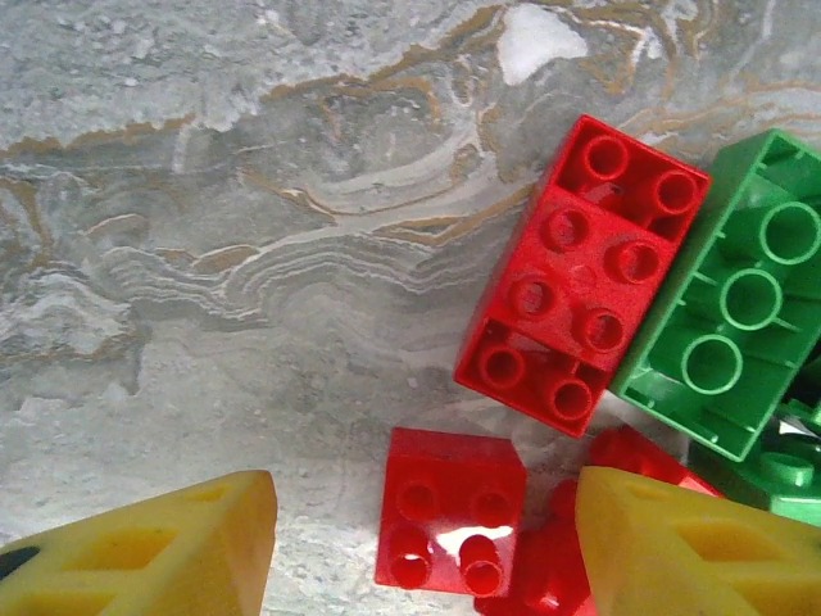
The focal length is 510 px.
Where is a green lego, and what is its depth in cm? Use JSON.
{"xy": [731, 327], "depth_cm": 11.5}
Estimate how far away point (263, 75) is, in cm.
12.4
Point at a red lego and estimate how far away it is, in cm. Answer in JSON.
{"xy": [454, 487], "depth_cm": 11.2}
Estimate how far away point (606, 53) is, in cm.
12.3
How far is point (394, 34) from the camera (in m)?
0.123
